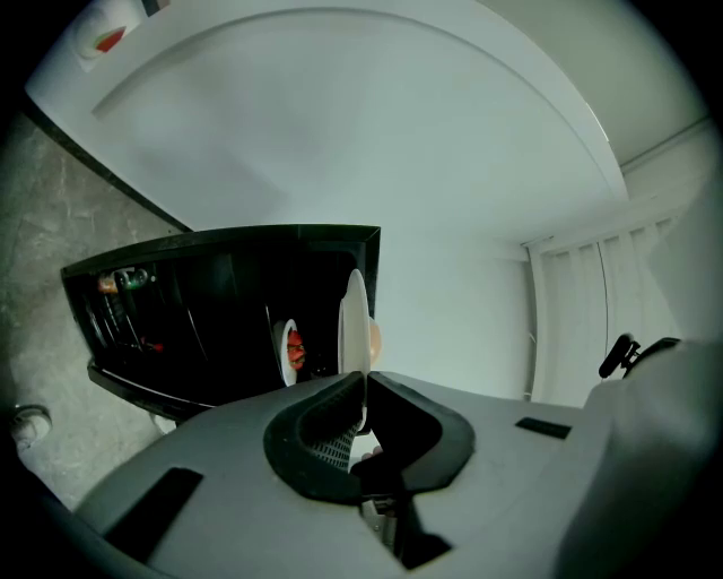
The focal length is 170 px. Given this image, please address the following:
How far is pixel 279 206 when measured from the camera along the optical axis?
0.736m

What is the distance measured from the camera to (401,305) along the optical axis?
104.9cm

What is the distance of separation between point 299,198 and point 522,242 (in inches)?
68.29

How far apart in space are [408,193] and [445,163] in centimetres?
21.9

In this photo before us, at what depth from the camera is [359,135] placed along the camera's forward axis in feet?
1.357

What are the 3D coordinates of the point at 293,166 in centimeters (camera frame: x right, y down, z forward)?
(-25.9, -43.3, 51.5)

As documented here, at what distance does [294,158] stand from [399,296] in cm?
88.5

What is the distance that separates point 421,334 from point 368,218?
2.557 ft

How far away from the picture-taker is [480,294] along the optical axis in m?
1.154

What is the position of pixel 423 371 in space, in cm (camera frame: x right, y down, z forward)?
(38.1, 55.8, 102.6)

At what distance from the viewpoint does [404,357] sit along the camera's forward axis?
1021mm

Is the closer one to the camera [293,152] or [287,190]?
[293,152]

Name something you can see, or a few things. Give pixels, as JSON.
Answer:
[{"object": "fridge door shelves", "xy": [124, 300]}, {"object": "plate", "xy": [354, 328]}]

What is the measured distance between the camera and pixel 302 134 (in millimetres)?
391

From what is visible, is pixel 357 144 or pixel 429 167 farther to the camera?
pixel 429 167

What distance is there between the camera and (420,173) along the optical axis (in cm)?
57.2

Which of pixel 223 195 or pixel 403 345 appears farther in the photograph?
pixel 403 345

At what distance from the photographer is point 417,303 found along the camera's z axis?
106.6 cm
